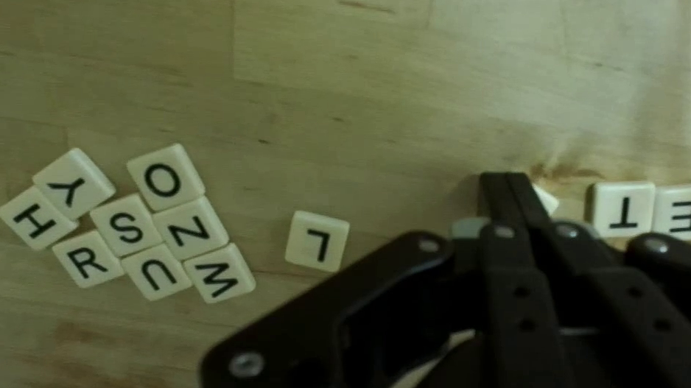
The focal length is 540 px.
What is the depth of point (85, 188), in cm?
17.2
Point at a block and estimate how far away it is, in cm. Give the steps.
Pixel: (73, 182)
Opposite edges: (56, 160), (92, 208)
Size in the image = sqrt((92 - 56)^2 + (208 - 160)^2) = 60 px
Physical size: about 1.8 cm
Depth = focal length * physical size / size in the image = 540 * 1.8 / 60 = 16.2 cm
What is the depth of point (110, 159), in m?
0.172
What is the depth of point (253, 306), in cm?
19.3
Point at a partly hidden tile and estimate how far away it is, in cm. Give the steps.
Pixel: (90, 261)
Opposite edges: (73, 238), (104, 282)
Size in the image = sqrt((104 - 73)^2 + (282 - 238)^2) = 54 px
Physical size: about 1.8 cm
Depth = focal length * physical size / size in the image = 540 * 1.8 / 54 = 18.0 cm
